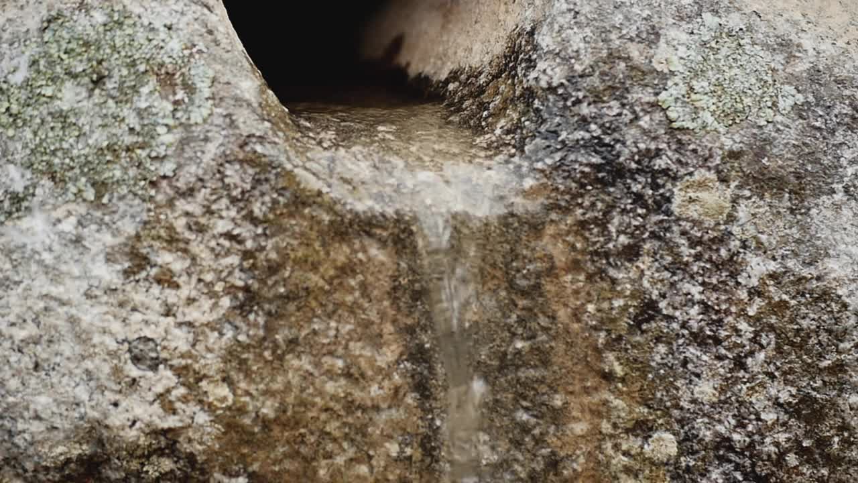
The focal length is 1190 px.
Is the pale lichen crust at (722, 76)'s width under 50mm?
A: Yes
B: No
B
